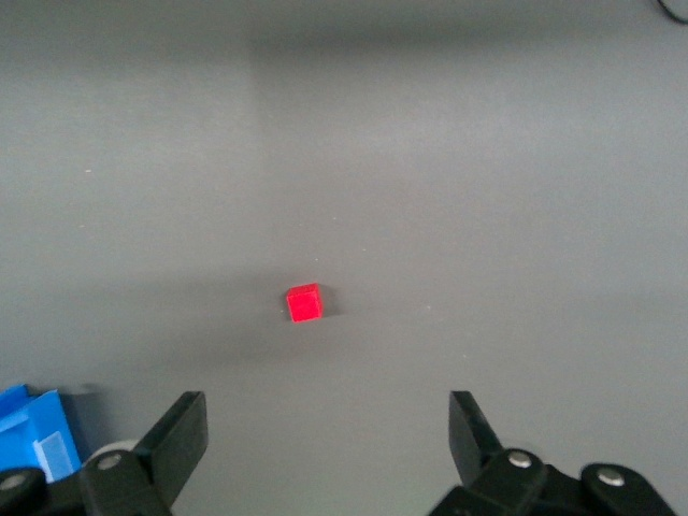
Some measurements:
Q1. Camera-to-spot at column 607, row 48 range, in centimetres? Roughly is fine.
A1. 48 centimetres.

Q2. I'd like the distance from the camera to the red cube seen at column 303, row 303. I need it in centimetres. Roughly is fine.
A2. 51 centimetres.

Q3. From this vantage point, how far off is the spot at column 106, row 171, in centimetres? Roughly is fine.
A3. 50 centimetres.

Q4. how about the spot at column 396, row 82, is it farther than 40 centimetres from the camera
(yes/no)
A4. Yes.

